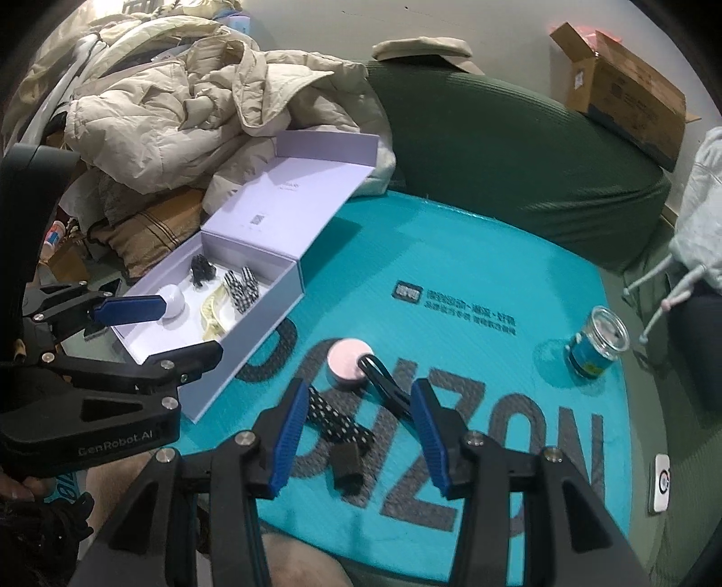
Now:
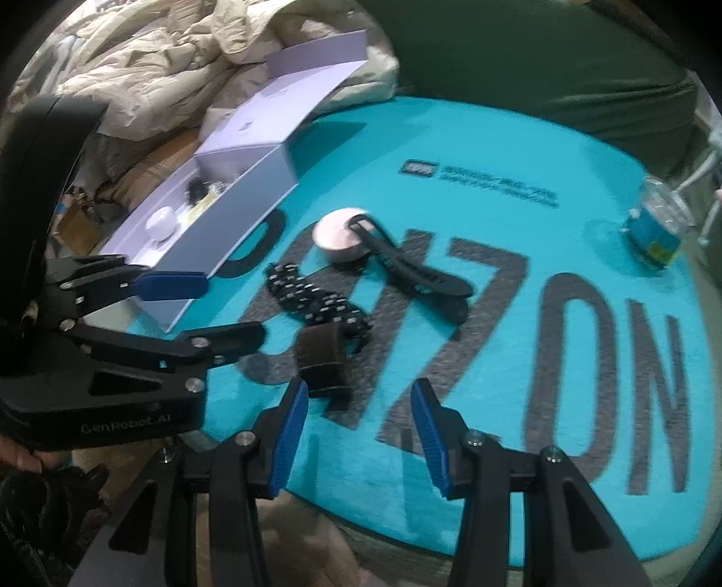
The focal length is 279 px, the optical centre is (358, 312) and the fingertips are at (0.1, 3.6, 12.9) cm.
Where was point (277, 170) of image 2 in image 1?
[292, 285]
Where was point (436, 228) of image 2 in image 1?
[419, 358]
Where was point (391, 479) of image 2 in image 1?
[391, 536]
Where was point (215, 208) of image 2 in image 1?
[243, 322]
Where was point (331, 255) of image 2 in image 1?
[342, 381]
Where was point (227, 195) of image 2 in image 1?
[254, 310]
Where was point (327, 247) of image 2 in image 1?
[340, 376]
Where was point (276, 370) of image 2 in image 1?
[303, 467]
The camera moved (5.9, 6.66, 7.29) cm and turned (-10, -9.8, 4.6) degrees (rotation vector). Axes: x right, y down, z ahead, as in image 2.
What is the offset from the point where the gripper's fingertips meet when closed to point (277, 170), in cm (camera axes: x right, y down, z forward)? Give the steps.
Match in image 1: (292, 285)
Lens distortion: too large to triangulate
Depth by eye: about 27.2 cm
Right of the camera: about -9.0 cm
Down from the camera: about -15.8 cm
Offset = (right, down, depth) - fingertips = (-9.0, -15.8, 27.2) - (0.1, 3.6, 12.9) = (-9.1, -19.4, 14.3) cm
Would the fingertips close on that exact spot? no
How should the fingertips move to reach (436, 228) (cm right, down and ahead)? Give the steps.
Match in image 1: (419, 358)
Lens distortion: too large to triangulate
Depth by eye: about 23.7 cm
Right of the camera: about 7.1 cm
Down from the camera: about -7.6 cm
Offset = (right, down, depth) - fingertips = (7.1, -7.6, 23.7) - (0.1, 3.6, 12.9) = (7.0, -11.2, 10.8) cm
Would the fingertips close on that exact spot? no
